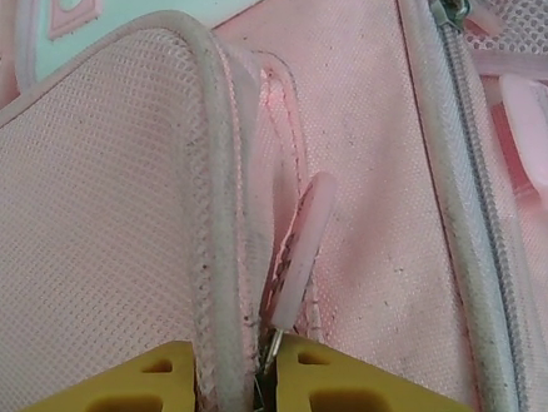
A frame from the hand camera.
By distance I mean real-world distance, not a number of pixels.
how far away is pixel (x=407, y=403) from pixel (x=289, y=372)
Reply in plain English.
Going straight from pixel (x=289, y=372) to pixel (x=407, y=403) covers 1.8 centimeters.
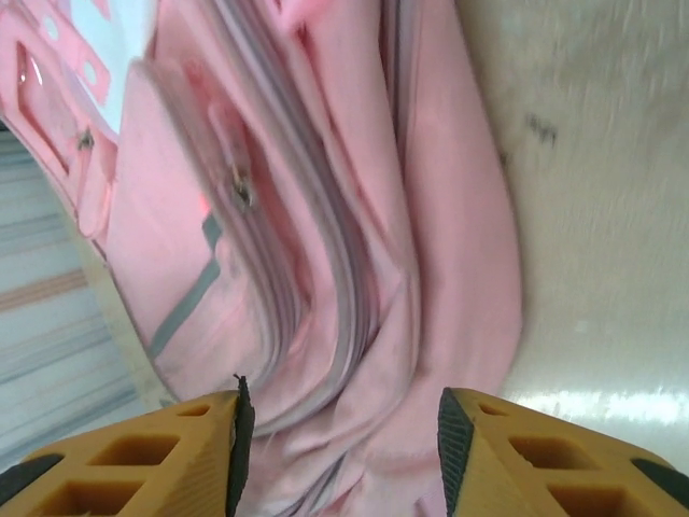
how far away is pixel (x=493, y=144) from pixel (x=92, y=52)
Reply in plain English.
Going straight from pixel (x=92, y=52) to pixel (x=493, y=144) covers 21.3 centimeters.
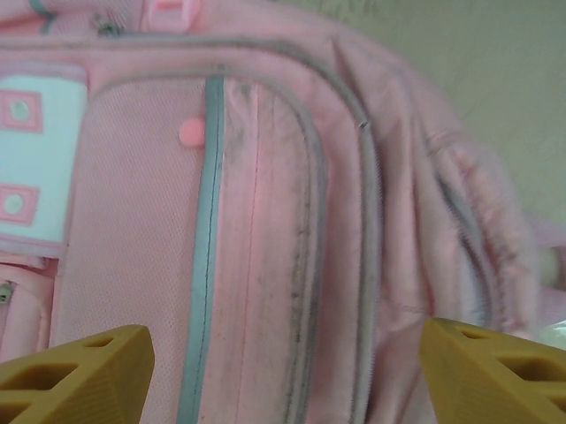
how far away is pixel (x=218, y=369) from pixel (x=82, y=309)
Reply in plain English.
Going straight from pixel (x=82, y=309) to pixel (x=218, y=369) covers 8.0 centimeters.
